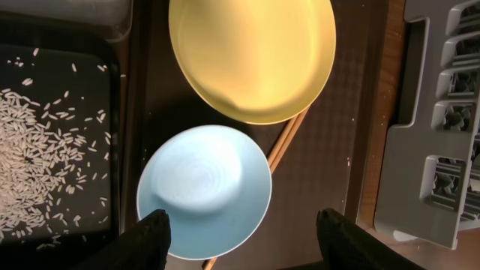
> How much distance separates the camera from the blue bowl at pixel (205, 179)?
0.253 meters
> Which direction and how far sideways to align the fingertips with the black tray at pixel (69, 46)?
0.139 meters to the left
> How would you describe where the yellow plate at pixel (253, 45) is, relative to the fingers, on all three gripper axes?
0.013 meters to the right / 0.044 meters up / 0.205 meters forward
> For this image, determine the depth of the black tray at pixel (69, 46).
0.194 meters
